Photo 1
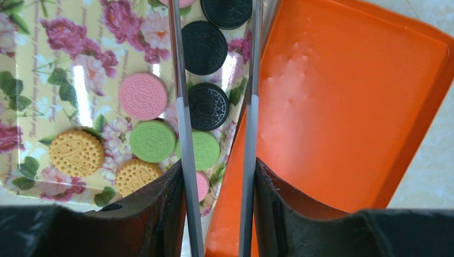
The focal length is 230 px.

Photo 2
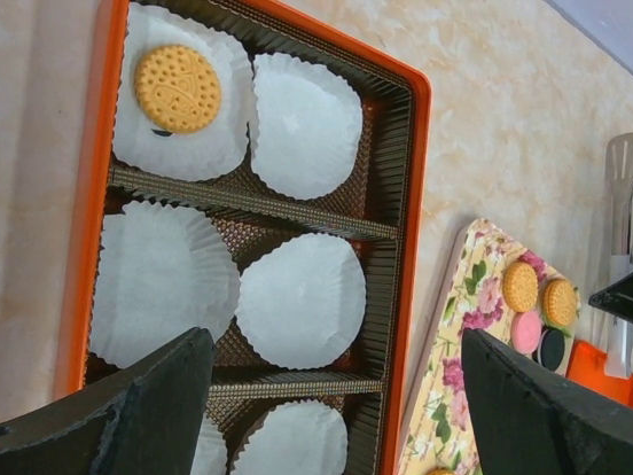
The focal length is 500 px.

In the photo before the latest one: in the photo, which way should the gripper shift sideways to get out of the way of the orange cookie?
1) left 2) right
2) right
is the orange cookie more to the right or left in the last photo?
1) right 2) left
2) left
